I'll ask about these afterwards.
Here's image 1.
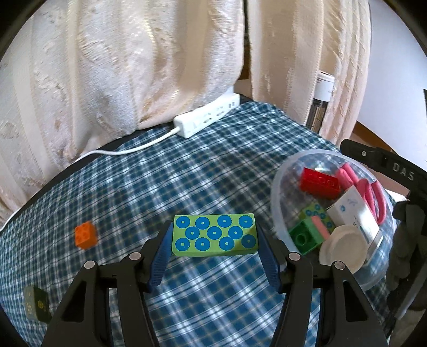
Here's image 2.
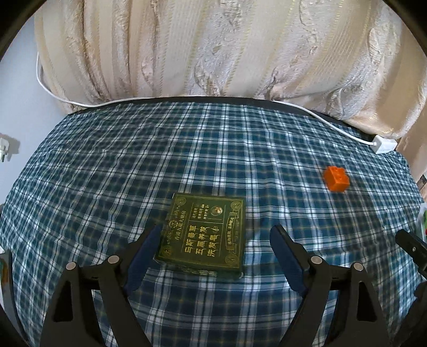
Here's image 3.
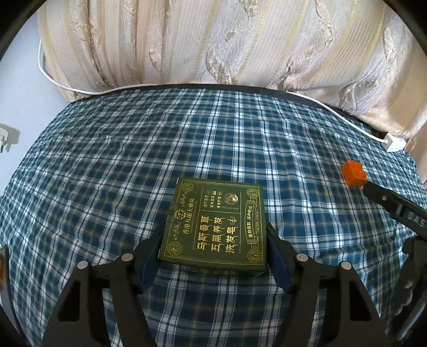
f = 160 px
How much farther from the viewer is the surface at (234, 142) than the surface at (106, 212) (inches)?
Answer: 2.6 in
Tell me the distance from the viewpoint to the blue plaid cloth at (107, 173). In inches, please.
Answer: 6.7 in
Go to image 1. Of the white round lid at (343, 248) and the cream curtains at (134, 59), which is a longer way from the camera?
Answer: the cream curtains
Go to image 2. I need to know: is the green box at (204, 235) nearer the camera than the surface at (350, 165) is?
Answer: yes
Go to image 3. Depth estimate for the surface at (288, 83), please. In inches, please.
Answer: 11.8 in
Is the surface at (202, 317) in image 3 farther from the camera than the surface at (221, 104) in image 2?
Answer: no
